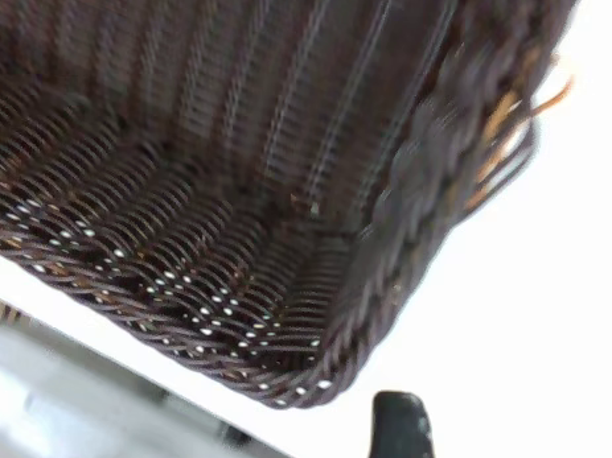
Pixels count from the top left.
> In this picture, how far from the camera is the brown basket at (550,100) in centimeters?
roughly 39.2 cm
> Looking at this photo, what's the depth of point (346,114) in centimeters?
roughly 39.5 cm
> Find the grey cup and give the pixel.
I don't see the grey cup anywhere in the frame.
